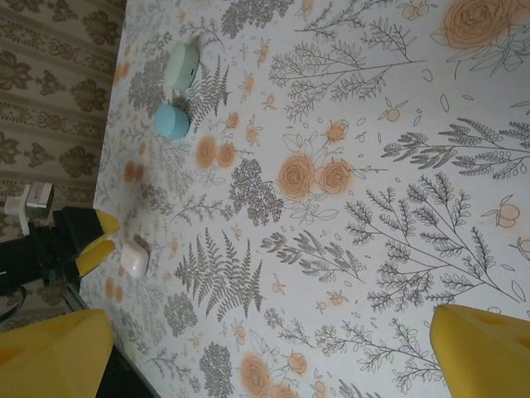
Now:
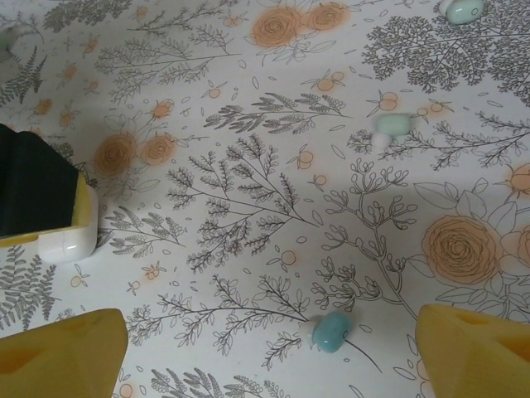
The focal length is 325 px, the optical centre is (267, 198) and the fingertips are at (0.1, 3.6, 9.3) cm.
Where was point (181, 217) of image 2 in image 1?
[361, 253]
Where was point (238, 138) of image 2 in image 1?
[421, 175]
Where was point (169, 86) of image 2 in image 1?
[342, 103]
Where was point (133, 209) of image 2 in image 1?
[316, 235]
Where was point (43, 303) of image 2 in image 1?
[255, 297]
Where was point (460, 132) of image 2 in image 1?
out of view
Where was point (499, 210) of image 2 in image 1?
out of view
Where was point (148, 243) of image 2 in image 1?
[331, 271]
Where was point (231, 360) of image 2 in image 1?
out of view
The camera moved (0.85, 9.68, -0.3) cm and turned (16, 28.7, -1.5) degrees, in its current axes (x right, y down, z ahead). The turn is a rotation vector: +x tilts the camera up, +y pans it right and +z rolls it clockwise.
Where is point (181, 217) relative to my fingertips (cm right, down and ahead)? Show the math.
Match in image 1: (361, 253)
Lens distortion: small
Without the rotation = (361, 253) rotated by (-16, -28.7, 1.5) degrees = (191, 354)
Shift in y = 354 - 217 = 137 px
Pixels from centre = 354 - 198 = 156 px
Depth = (focal length · move down - pixels from centre · move ahead) / shift = (325 · 9.68 - 156 · (-0.3)) / 137 = (3146 - (-46.8)) / 137 = 3192.8 / 137 = 23.3 cm
Right of the camera = (x - centre x) · depth / focal length = (181 - 267) · 23.3 / 325 = -6.2 cm
Down from the camera = (y - centre y) · depth / focal length = (217 - 198) · 23.3 / 325 = 1.4 cm
From the fingertips = (right, down, depth) - fingertips = (-6.2, 1.4, 23.3) - (0.1, 3.6, 9.3) = (-6.3, -2.2, 14.0) cm
Between the fingers? no
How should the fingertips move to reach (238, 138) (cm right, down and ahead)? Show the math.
Match in image 1: (421, 175)
Lens distortion: small
Without the rotation = (421, 175) rotated by (-16, -28.7, 1.5) degrees = (248, 268)
Shift in y = 268 - 138 = 130 px
Pixels from centre = 268 - 198 = 70 px
Depth = (focal length · move down - pixels from centre · move ahead) / shift = (325 · 9.68 - 70 · (-0.3)) / 130 = (3146 - (-21)) / 130 = 3167 / 130 = 24.4 cm
Right of the camera = (x - centre x) · depth / focal length = (238 - 267) · 24.4 / 325 = -2.2 cm
Down from the camera = (y - centre y) · depth / focal length = (138 - 198) · 24.4 / 325 = -4.5 cm
From the fingertips = (right, down, depth) - fingertips = (-2.2, -4.5, 24.4) - (0.1, 3.6, 9.3) = (-2.3, -8.1, 15.1) cm
Between the fingers? no
